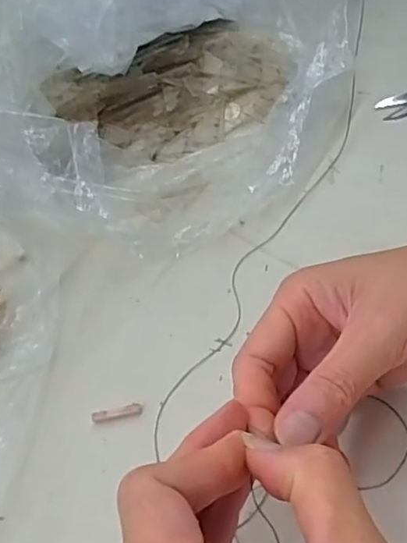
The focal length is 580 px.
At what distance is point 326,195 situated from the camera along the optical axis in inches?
14.87

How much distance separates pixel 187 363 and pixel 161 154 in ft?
0.58

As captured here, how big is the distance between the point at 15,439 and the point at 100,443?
4.4 centimetres

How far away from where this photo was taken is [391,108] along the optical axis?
424 mm

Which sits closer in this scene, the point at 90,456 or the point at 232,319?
the point at 90,456

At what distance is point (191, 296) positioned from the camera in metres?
0.35

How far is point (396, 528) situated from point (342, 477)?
0.331 feet

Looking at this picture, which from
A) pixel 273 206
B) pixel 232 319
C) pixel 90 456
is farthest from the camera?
pixel 273 206

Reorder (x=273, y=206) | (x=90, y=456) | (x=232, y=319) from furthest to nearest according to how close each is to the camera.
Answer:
(x=273, y=206)
(x=232, y=319)
(x=90, y=456)

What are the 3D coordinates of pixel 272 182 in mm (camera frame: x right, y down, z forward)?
(46, -58, 381)

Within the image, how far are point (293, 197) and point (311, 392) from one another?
191 mm

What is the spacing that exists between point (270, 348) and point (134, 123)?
10.67 inches

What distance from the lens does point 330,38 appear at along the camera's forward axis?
42.1 centimetres

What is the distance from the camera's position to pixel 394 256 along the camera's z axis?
24.2 centimetres

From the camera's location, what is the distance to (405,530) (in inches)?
9.56

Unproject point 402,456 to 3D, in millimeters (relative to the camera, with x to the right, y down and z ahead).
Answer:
(93, 87, 263)

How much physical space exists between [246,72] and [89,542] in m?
0.36

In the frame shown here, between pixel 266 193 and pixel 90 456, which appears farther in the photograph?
pixel 266 193

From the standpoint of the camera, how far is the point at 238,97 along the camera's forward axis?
461 millimetres

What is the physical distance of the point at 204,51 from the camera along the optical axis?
0.48 m

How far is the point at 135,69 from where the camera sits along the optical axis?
18.56 inches

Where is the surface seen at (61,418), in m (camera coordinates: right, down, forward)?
(-0.072, 0.076, 0.305)

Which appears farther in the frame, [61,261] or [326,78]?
[326,78]
